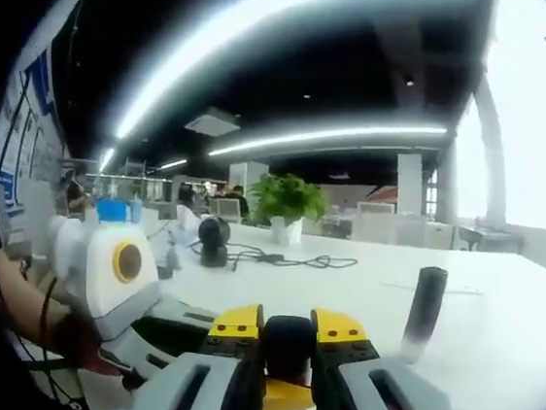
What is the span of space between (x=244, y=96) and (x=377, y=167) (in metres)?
3.761

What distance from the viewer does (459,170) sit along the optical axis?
2637 millimetres

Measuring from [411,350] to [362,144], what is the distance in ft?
16.363

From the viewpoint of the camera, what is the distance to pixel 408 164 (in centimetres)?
443.1

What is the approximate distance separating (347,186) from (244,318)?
543.0cm

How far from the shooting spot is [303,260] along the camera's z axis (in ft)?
2.160

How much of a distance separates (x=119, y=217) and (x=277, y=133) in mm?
3862

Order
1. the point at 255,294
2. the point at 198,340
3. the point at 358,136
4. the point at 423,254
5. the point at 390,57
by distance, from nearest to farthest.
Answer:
the point at 198,340 < the point at 255,294 < the point at 423,254 < the point at 390,57 < the point at 358,136

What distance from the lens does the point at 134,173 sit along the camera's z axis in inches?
175.79

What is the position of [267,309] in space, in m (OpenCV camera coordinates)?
(-0.013, 0.181, 0.326)

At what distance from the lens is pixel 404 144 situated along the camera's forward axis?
403.1 centimetres

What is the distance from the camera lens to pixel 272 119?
3740mm

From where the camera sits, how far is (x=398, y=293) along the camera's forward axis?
36.2 centimetres

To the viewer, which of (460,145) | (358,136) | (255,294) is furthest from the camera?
(358,136)

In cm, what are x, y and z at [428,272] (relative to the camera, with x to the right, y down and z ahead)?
(16.3, 7.2, 16.3)

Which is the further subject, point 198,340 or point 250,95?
point 250,95

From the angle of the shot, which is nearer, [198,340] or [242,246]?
[198,340]

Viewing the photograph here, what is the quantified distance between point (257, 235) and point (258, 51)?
216.4 cm

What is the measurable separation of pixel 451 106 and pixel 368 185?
3.026m

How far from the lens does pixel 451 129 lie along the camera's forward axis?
2767mm

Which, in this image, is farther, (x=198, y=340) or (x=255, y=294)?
(x=255, y=294)

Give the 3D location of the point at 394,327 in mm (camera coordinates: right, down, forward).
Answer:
(184, 193, 237)

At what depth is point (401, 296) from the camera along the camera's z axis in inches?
13.62
